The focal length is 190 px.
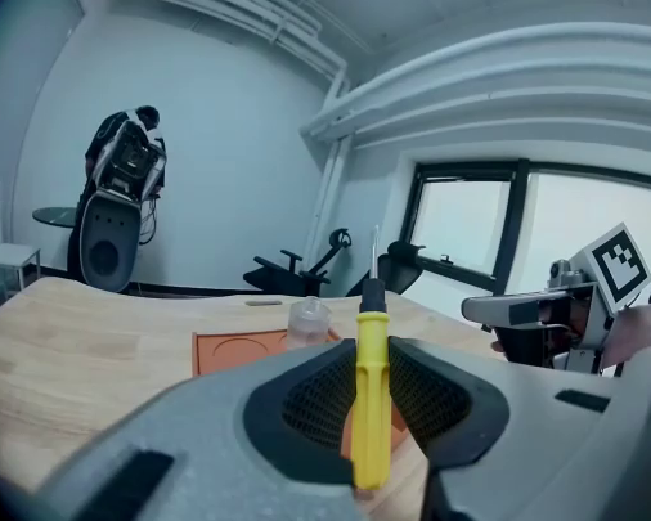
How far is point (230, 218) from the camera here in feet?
6.235

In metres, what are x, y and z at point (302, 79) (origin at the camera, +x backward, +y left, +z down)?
(-1.757, 0.360, -2.081)

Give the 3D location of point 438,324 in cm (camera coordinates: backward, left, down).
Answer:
(-66.8, -43.0, 26.3)

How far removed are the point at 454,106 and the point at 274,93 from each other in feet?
5.951

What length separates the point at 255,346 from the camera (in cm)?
30.3

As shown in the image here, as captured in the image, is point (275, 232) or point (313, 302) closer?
point (313, 302)

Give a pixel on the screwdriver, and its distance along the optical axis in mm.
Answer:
(371, 390), 89 mm

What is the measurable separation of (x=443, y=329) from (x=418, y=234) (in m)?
1.146

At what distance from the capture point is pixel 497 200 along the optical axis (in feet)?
3.325

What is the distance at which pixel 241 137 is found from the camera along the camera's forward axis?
1.704 metres

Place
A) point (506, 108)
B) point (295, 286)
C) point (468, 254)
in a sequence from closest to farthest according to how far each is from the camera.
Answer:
1. point (506, 108)
2. point (468, 254)
3. point (295, 286)

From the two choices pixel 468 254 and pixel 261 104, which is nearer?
pixel 468 254

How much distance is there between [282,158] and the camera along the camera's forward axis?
1.977 metres

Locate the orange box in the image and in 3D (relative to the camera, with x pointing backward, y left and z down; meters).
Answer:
[233,351], at (-0.277, 0.140, 0.136)

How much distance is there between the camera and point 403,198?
1.564 metres

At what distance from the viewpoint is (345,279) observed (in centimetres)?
186.6

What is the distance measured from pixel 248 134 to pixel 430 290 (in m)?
2.253

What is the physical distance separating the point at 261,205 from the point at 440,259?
5.967 feet

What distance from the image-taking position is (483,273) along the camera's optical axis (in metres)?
1.084
